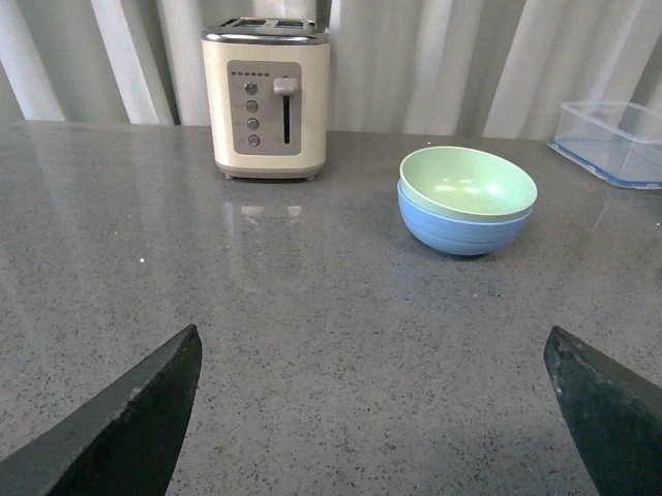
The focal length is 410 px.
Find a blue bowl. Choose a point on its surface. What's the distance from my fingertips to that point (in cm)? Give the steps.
Where the fingertips would meet: at (366, 341), depth ≈ 10.2 cm
Blue bowl: at (453, 237), depth ≈ 39.4 cm
Forward = object depth − fingertip depth = 39.4 − 10.2 = 29.2 cm
Right of the fingertips ≈ 10.9 cm
Down from the fingertips ≈ -3.8 cm
Straight-line distance = √(forward² + right² + down²) = √(29.2² + 10.9² + (-3.8)²) = 31.4 cm
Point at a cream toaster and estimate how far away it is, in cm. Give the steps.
Pixel: (265, 64)
Opposite edges: (209, 98), (327, 98)
Apparent size = 327 − 209 = 118 px
Real size ≈ 14.3 cm
Depth = focal length × real size / apparent size = 410 × 14.3 / 118 = 49.7 cm
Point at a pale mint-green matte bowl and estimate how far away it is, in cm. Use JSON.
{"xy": [458, 183], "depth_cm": 48.9}
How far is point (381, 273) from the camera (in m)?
0.395
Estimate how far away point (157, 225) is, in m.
0.455
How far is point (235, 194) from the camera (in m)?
0.527
